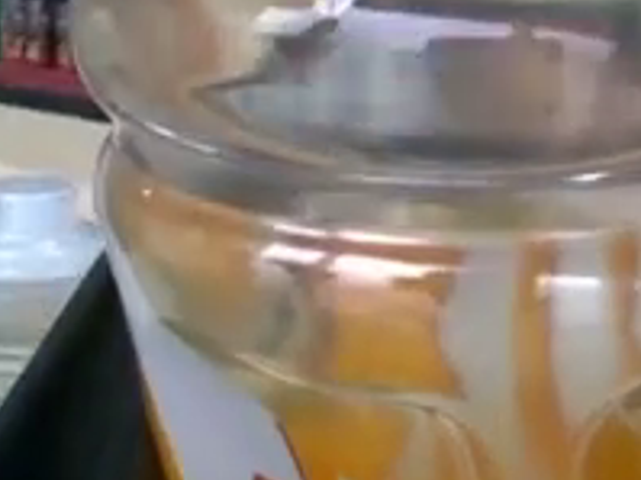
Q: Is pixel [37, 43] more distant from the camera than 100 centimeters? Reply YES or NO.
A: YES.
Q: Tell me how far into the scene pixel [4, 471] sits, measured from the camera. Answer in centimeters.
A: Approx. 8.6 centimeters.
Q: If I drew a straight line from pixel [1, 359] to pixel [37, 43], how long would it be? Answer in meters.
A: Approx. 2.018 meters.
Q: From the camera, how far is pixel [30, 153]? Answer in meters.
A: Approx. 0.615 meters.
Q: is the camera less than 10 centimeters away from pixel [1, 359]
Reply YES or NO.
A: NO.
